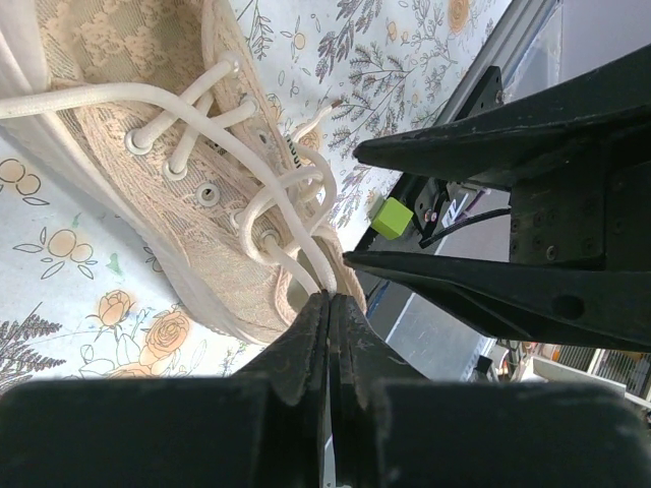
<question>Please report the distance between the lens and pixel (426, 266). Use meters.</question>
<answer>0.15</answer>
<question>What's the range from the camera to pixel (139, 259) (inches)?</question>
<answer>9</answer>
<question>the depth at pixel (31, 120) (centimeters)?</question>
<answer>15</answer>
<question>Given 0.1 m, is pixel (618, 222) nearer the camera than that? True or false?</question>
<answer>false</answer>
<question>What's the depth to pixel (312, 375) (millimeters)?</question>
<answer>79</answer>
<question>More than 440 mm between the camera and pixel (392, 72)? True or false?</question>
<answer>false</answer>
